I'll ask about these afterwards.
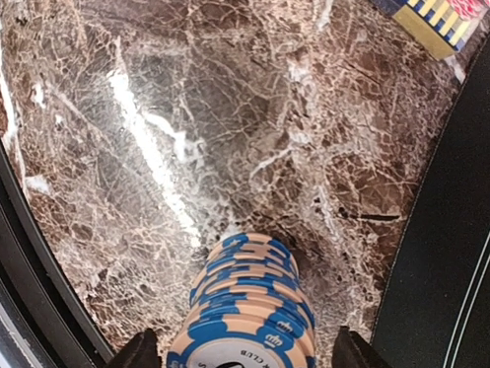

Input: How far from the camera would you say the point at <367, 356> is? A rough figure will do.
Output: From where the picture was taken, the point at <367, 356> is about 74 mm away.
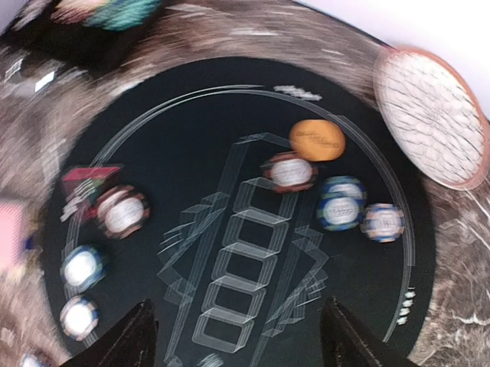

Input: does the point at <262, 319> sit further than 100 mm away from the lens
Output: yes
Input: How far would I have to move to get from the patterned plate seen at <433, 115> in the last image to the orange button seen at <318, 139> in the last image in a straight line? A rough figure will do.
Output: A string stretched from the patterned plate seen at <433, 115> in the last image to the orange button seen at <318, 139> in the last image would measure 193 mm.
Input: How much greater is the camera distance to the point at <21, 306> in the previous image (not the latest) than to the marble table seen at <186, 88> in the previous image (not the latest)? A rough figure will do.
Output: The difference in camera distance, the point at <21, 306> in the previous image (not the latest) minus the marble table seen at <186, 88> in the previous image (not the latest), is 25 mm.
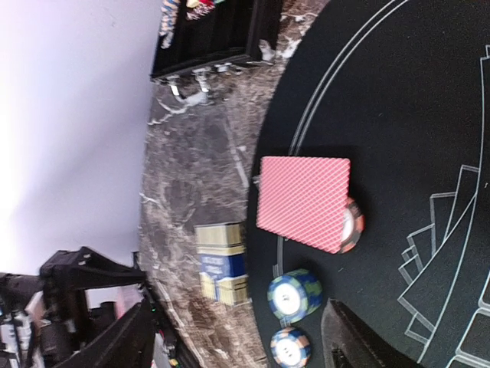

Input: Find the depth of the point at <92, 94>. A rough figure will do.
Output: The picture puts the point at <92, 94> at a depth of 497 mm.
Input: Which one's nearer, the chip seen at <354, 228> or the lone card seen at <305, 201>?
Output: Of the lone card seen at <305, 201> and the chip seen at <354, 228>, the one nearer the lens is the chip.
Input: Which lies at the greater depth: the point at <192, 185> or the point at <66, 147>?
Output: Comparing the point at <66, 147> and the point at <192, 185>, the more distant object is the point at <66, 147>.
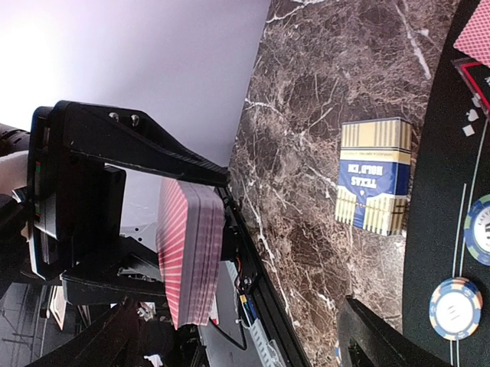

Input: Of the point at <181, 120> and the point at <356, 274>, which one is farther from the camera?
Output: Ranking the point at <356, 274> and the point at <181, 120> by depth, the farther comes out as the point at <181, 120>.
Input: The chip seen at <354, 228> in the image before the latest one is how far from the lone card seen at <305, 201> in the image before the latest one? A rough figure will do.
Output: In the real scene, the lone card seen at <305, 201> in the image before the latest one and the chip seen at <354, 228> in the image before the latest one are separated by 44 mm, point to point.
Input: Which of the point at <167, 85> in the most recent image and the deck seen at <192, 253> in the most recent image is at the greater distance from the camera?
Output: Comparing the deck seen at <192, 253> in the most recent image and the point at <167, 85> in the most recent image, the more distant object is the point at <167, 85> in the most recent image.
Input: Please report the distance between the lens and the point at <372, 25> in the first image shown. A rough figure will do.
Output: The point at <372, 25> in the first image shown appears at a camera distance of 118 mm.
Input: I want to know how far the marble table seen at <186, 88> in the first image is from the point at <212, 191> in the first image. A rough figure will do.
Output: Between the marble table seen at <186, 88> in the first image and the point at <212, 191> in the first image, the distance is 42 mm.
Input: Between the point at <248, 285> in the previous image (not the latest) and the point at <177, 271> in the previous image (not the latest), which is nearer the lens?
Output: Of the point at <177, 271> in the previous image (not the latest) and the point at <248, 285> in the previous image (not the latest), the camera is closer to the point at <248, 285> in the previous image (not the latest).
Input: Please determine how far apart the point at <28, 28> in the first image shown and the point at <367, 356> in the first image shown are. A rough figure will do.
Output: In the real scene, the point at <28, 28> in the first image shown and the point at <367, 356> in the first image shown are separated by 185 mm, point to point.
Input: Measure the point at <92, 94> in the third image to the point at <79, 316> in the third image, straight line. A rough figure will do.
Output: A straight line from the point at <92, 94> in the third image to the point at <79, 316> in the third image would be 473 mm long.
